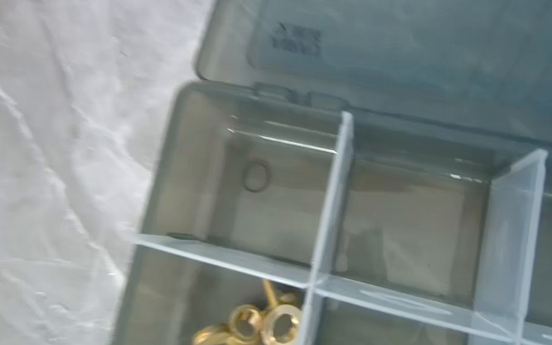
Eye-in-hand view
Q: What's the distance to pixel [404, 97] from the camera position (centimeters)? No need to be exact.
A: approx. 19 centimeters
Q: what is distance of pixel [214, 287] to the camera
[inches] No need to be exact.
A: approx. 8 inches
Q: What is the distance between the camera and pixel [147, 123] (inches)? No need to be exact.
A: approx. 9 inches
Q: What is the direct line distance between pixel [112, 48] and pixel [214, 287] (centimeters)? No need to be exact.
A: approx. 15 centimeters
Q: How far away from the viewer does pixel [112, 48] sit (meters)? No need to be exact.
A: approx. 0.24 meters
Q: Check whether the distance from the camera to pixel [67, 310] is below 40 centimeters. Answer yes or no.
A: yes
